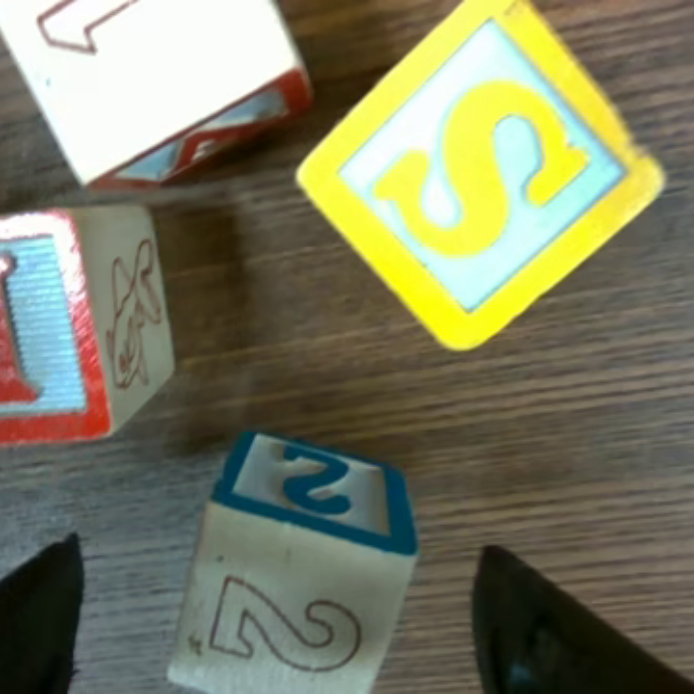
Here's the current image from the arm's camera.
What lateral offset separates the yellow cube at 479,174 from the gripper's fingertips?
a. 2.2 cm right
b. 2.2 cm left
a. 2.2 cm right

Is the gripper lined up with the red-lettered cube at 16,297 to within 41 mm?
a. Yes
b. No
b. No

